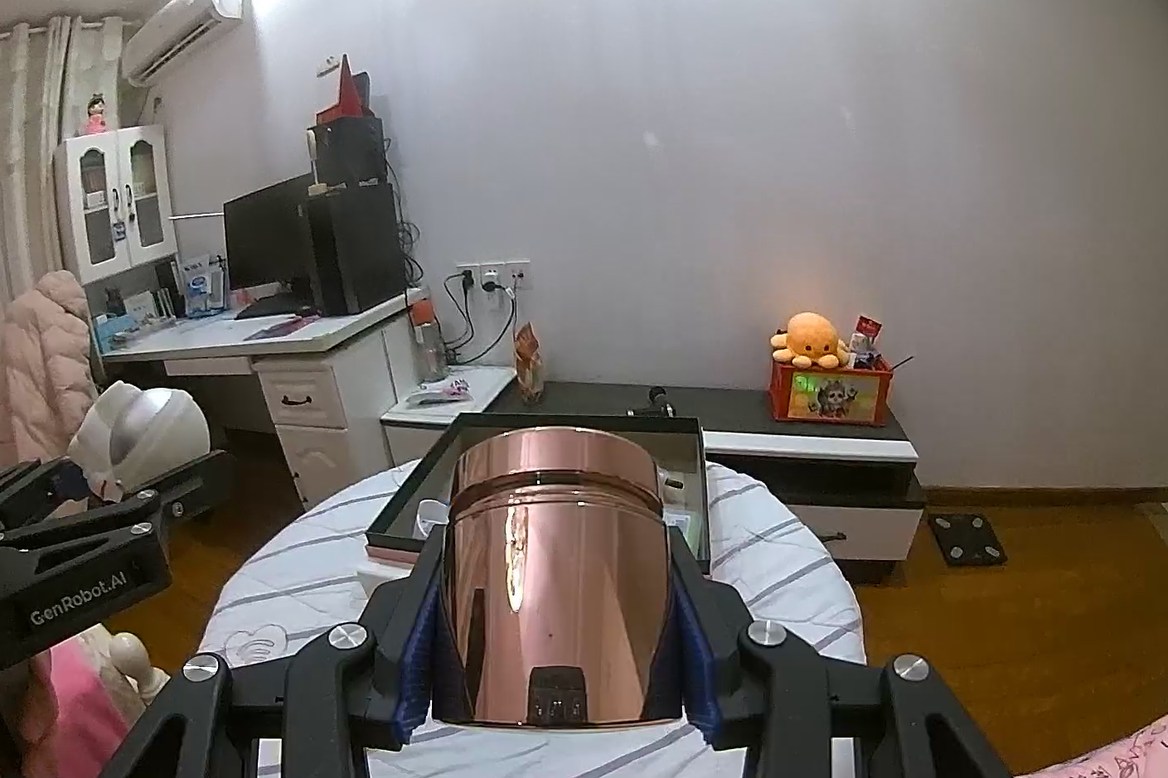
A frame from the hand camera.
Smaller in real life: the shiny rose-gold cylinder or the orange plush? The shiny rose-gold cylinder.
The shiny rose-gold cylinder doesn't move. Which way, right or left, does the orange plush need to travel in the image to reach it? Left.
Toward the shiny rose-gold cylinder: does the orange plush go closer to the camera or farther from the camera? Closer.
Which vertical direction in the frame gets the orange plush over to the shiny rose-gold cylinder? Down.
